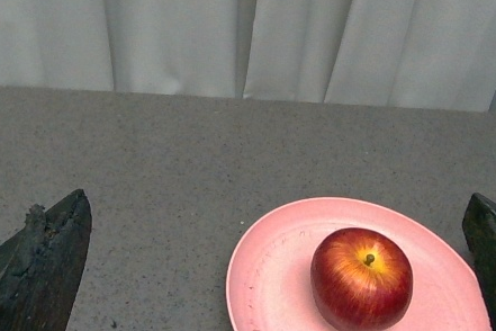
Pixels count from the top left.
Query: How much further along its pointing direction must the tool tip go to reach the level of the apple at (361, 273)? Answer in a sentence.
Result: Projected onto the approach axis, the distance from the fingertips to the apple at (361, 273) comes to 15.7 centimetres.
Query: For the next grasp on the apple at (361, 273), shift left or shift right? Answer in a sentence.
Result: In the photo, the apple at (361, 273) is found to the right of the gripper.
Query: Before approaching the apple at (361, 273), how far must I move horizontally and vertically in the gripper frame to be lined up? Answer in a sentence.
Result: To line the gripper up with the apple at (361, 273) in its own frame, it should move 8.8 centimetres to the right and 19.8 centimetres down.
